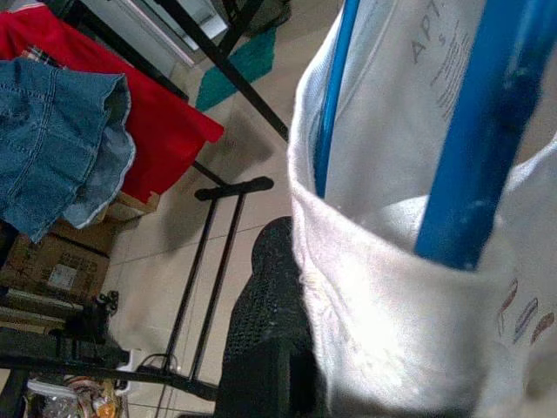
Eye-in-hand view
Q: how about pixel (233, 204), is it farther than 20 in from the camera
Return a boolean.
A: true
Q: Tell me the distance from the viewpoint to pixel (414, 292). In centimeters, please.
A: about 6.6 cm
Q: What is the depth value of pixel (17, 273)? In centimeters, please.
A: about 129.7 cm
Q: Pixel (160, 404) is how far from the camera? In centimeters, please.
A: about 105.9 cm
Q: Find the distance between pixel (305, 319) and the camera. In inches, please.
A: about 2.5 in
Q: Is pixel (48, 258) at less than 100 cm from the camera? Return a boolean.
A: false
